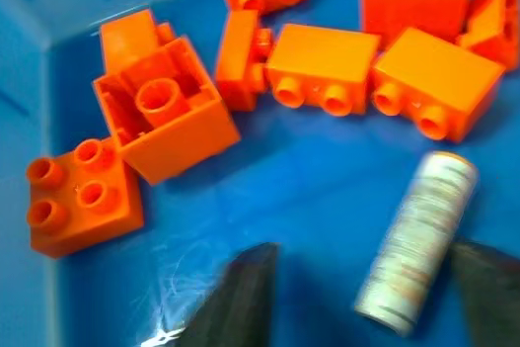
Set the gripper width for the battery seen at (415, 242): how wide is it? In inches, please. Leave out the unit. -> 0.6
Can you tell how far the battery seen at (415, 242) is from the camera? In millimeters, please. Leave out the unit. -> 96
